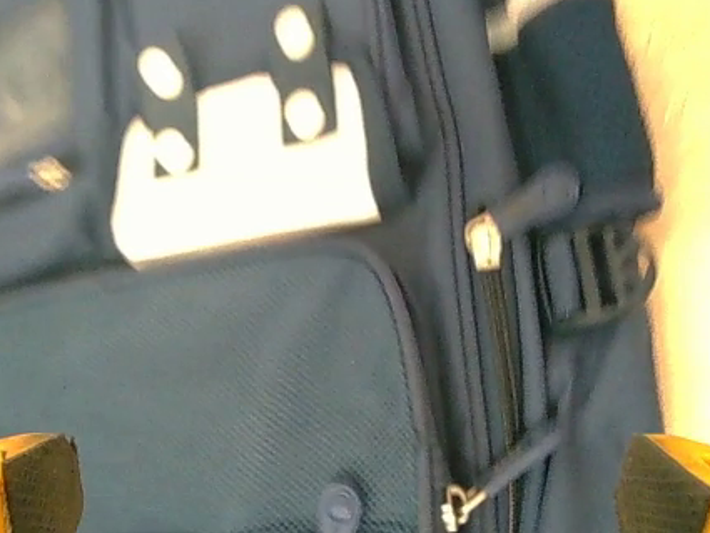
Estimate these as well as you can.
[INFO] the point at x=64, y=398 depth from viewpoint (centimeters): 25
[INFO] depth of the point at x=410, y=288 (centimeters): 22
[INFO] sensor-to-point at x=455, y=209 distance (centimeters): 23
